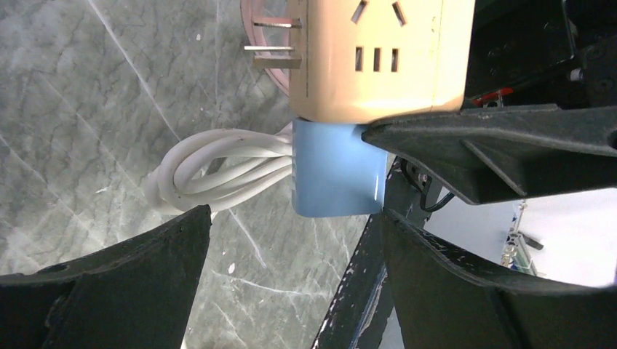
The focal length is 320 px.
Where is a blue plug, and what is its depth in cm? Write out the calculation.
Position in the image: (337, 171)
Edges: (292, 168), (386, 168)
Apparent span = 386 - 292 = 94 px
True span ≈ 4.0 cm
Depth = focal length · true span / apparent span = 320 · 4.0 / 94 = 13.6 cm
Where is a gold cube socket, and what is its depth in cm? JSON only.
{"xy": [378, 59], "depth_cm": 10.2}
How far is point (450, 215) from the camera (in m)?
0.50
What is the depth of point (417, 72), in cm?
10.4
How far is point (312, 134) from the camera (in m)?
0.12
